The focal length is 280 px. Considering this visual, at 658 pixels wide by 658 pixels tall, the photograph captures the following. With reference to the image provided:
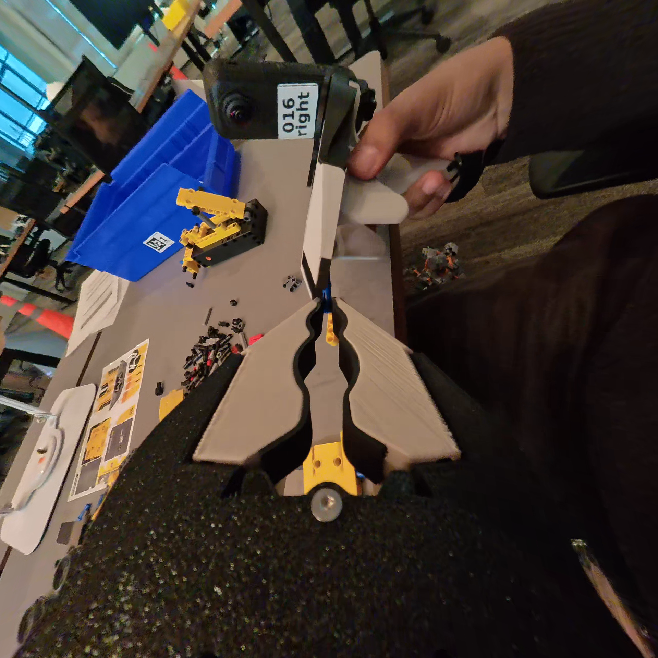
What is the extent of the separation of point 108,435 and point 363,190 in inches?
17.31

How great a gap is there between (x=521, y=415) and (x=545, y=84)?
0.774ft

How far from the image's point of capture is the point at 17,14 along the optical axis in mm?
4469

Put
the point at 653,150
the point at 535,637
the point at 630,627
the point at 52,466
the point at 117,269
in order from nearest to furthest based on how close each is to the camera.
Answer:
1. the point at 535,637
2. the point at 630,627
3. the point at 653,150
4. the point at 52,466
5. the point at 117,269

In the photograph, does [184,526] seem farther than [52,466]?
No

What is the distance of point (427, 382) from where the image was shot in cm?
8.4

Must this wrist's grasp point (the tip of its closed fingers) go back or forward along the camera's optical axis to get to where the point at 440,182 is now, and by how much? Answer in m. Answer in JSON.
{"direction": "forward", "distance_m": 0.036}

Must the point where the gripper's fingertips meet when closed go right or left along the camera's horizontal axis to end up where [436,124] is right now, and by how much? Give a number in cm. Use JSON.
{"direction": "right", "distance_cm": 6.9}

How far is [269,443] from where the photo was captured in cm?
6.7

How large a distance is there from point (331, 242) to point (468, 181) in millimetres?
131

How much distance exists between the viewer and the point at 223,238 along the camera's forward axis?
0.35 meters

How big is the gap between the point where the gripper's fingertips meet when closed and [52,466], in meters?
0.53

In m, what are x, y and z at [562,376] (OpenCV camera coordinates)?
(0.193, 0.039, 0.228)

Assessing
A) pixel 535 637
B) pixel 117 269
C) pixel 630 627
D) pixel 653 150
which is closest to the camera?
pixel 535 637

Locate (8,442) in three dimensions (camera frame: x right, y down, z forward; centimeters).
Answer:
(-322.5, 113.8, 277.4)

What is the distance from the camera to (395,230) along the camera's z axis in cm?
25.6

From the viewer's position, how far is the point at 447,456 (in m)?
0.07

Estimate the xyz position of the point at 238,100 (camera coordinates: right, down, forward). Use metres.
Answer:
(-0.064, -0.161, 0.194)

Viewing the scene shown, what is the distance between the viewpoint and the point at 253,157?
461mm

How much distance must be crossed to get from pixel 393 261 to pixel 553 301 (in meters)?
0.15

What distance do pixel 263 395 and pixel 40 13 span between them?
8268mm

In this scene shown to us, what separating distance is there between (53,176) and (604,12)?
4.26 m

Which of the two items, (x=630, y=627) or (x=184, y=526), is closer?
(x=184, y=526)

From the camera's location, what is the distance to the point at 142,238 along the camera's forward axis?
0.44 metres

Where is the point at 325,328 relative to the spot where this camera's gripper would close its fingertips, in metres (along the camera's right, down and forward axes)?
(-0.003, 0.014, 0.089)

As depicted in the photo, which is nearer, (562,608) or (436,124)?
(562,608)

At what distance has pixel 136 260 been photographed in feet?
1.58
